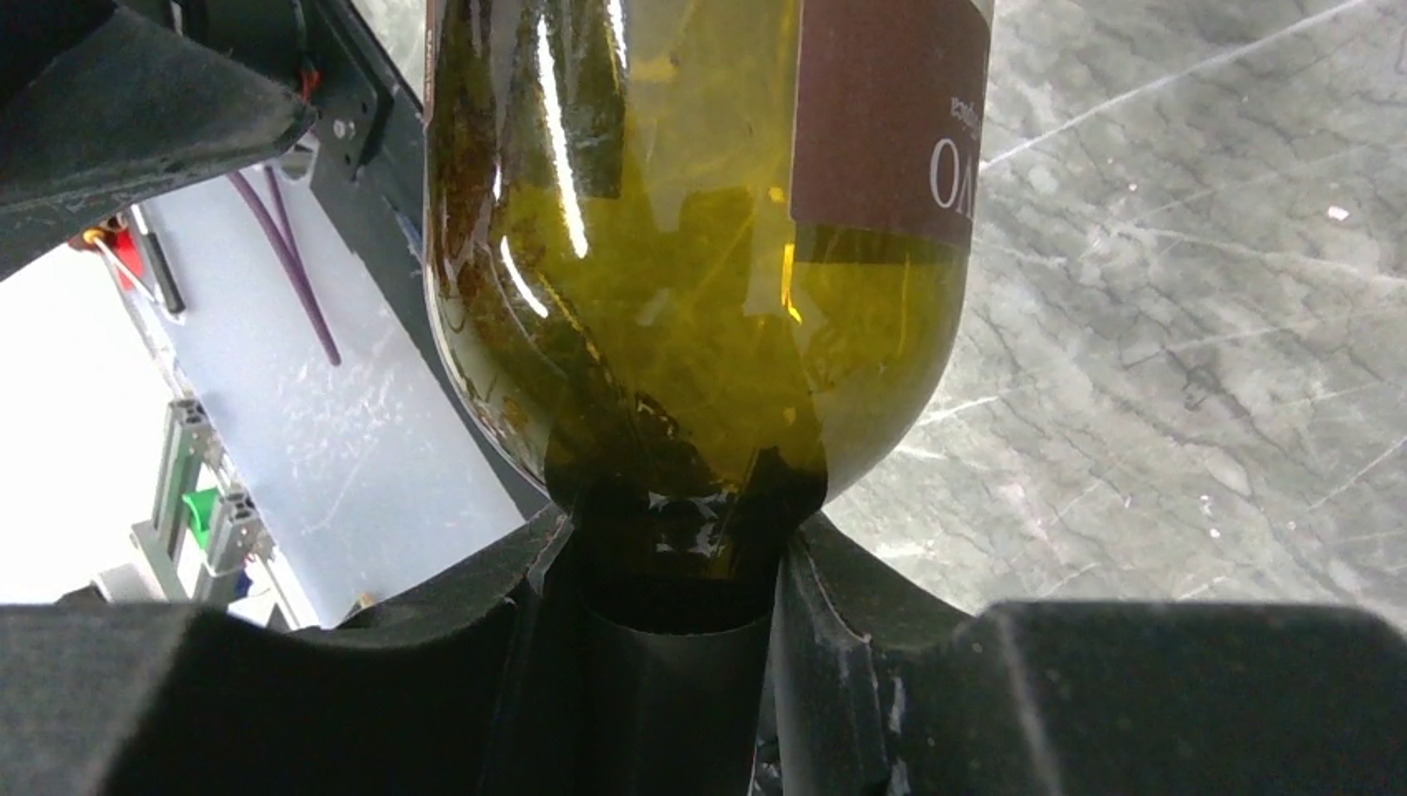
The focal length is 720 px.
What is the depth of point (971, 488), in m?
0.263
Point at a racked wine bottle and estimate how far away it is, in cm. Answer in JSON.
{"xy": [701, 173], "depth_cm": 7.0}
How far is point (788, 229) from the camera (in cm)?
7.2
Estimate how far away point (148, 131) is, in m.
0.150
